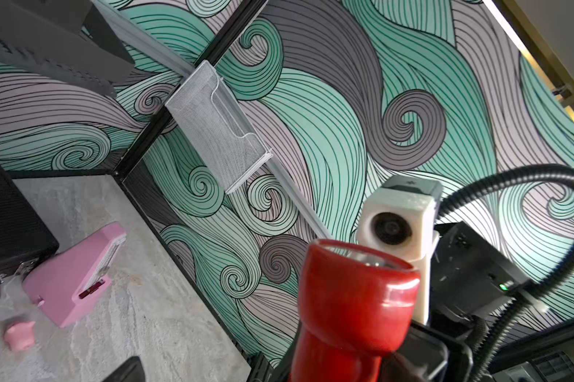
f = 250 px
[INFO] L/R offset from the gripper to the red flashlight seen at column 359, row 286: right 32 mm
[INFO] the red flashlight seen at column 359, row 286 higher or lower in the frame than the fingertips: higher
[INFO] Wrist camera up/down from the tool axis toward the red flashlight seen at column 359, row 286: up
